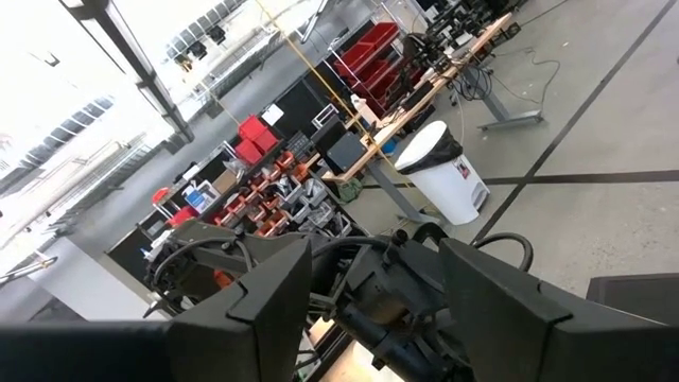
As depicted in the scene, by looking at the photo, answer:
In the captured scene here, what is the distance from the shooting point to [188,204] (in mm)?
2245

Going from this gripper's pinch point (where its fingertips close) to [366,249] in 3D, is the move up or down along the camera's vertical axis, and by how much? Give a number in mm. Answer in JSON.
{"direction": "down", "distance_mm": 30}

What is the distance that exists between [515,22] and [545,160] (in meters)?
1.207

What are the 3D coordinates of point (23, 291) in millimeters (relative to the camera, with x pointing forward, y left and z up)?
(4200, 3927, -1211)

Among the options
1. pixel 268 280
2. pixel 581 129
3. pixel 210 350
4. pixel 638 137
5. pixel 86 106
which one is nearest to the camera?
pixel 210 350

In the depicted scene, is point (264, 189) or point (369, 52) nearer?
point (264, 189)

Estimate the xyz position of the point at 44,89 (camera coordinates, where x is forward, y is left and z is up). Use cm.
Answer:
(303.2, 265.8, 92.7)

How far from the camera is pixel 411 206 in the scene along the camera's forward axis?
9.178 feet

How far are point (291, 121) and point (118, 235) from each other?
272.5cm

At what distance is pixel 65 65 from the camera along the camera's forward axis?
2993 mm

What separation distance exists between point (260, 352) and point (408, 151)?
2284mm

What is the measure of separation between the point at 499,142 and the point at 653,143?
3.897ft

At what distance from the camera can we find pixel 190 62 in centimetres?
413.2

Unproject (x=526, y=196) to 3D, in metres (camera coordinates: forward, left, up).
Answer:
(2.071, -1.127, -0.021)

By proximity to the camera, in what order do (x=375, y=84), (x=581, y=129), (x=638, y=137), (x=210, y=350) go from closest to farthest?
(x=210, y=350) → (x=638, y=137) → (x=581, y=129) → (x=375, y=84)

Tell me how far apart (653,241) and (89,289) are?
18.092ft

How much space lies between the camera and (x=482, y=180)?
2.354 meters

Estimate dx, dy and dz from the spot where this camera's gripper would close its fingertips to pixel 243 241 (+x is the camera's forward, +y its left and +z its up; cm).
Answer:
(28.4, 12.3, -3.7)

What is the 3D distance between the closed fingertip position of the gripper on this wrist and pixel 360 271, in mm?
200

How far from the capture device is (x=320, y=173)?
8.329ft

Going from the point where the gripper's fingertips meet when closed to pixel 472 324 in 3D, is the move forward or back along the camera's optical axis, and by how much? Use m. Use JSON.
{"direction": "back", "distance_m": 0.025}

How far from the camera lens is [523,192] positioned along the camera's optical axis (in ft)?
6.936

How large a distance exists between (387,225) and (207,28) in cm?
305.6

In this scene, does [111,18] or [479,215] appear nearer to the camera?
[111,18]

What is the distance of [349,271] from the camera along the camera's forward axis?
32.1 cm

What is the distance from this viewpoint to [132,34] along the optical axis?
2.163 m
